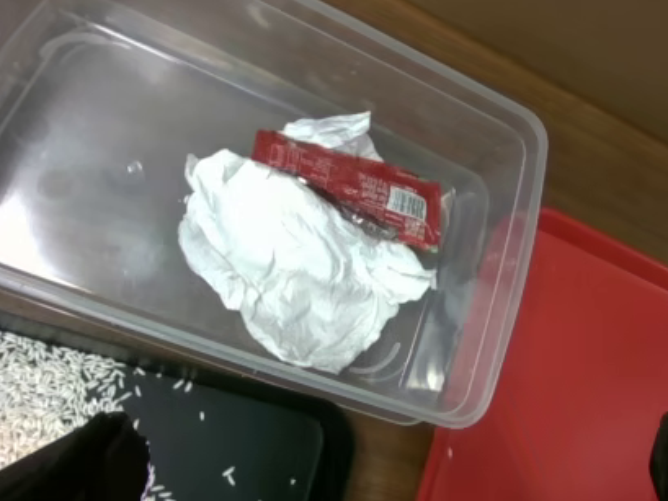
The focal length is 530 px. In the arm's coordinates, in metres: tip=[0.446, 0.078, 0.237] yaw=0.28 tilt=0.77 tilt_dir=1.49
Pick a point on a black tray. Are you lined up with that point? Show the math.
Black tray: pixel (273, 431)
Where the gripper would land if lowered vertically: (266, 406)
Offset right in the image ≈ 0.006 m
Offset up in the image ≈ -0.014 m
Image right, in the arm's axes = (cos(yaw), sin(yaw)) = (cos(0.28), sin(0.28)) = (0.961, 0.276)
Image up, in the arm's axes = (-sin(yaw), cos(yaw)) = (-0.276, 0.961)
Move = offset right × image right + offset up × image up = 0.006 × (0.961, 0.276) + (-0.014) × (-0.276, 0.961) = (0.010, -0.012) m
Target = tip + move = (0.446, 0.078) + (0.010, -0.012) = (0.456, 0.066) m
Distance to move = √(0.010² + (-0.012)²) = 0.016 m
Lined up (within 0.02 m)? 0.016 < 0.02, so yes
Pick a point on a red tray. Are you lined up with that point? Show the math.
Red tray: pixel (636, 346)
Where the gripper would land if lowered vertically: (266, 406)
Offset right in the image ≈ 0.285 m
Offset up in the image ≈ 0.045 m
Image right, in the arm's axes = (cos(yaw), sin(yaw)) = (cos(0.28), sin(0.28)) = (0.961, 0.276)
Image up, in the arm's axes = (-sin(yaw), cos(yaw)) = (-0.276, 0.961)
Move = offset right × image right + offset up × image up = 0.285 × (0.961, 0.276) + 0.045 × (-0.276, 0.961) = (0.261, 0.122) m
Target = tip + move = (0.446, 0.078) + (0.261, 0.122) = (0.707, 0.200) m
Distance to move = √(0.261² + 0.122²) = 0.288 m
Lined up (within 0.02 m)? 0.288 ≥ 0.02, so no
